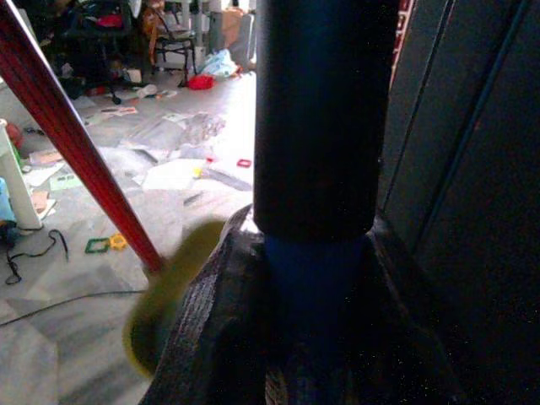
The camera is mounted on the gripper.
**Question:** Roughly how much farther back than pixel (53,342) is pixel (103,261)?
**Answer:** 9.5 in

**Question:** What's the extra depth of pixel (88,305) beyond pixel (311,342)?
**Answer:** 35.0 in

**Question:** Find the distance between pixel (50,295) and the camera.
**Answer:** 38.5 in

